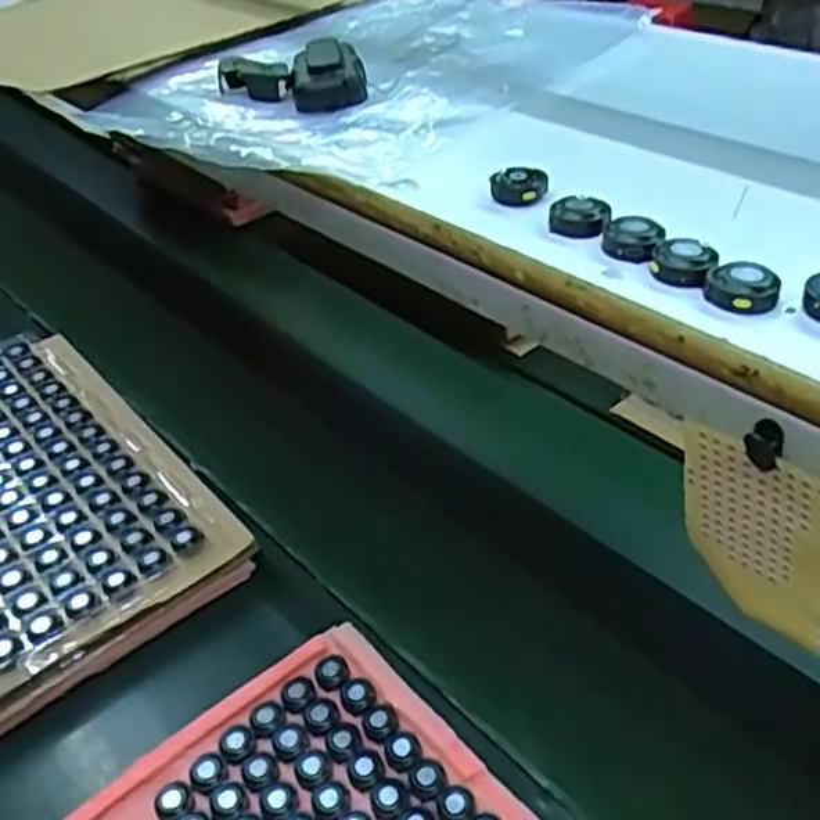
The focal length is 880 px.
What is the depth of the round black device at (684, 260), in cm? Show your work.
Opposite edges: (650, 263), (718, 263)
Real span ≈ 3.2 cm
Apparent span = 718 - 650 = 68 px
Depth = focal length · real span / apparent span = 880 · 3.2 / 68 = 41.4 cm
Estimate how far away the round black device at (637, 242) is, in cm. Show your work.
Opposite edges: (602, 238), (665, 238)
Real span ≈ 3.1 cm
Apparent span = 665 - 602 = 63 px
Depth = focal length · real span / apparent span = 880 · 3.1 / 63 = 43.3 cm
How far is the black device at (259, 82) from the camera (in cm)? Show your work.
Opposite edges: (217, 73), (291, 84)
Real span ≈ 5.5 cm
Apparent span = √((291 - 217)² + (84 - 73)²) = 75 px
Depth = focal length · real span / apparent span = 880 · 5.5 / 75 = 64.5 cm
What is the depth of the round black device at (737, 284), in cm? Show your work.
Opposite edges: (703, 288), (780, 288)
Real span ≈ 3.4 cm
Apparent span = 780 - 703 = 77 px
Depth = focal length · real span / apparent span = 880 · 3.4 / 77 = 38.9 cm
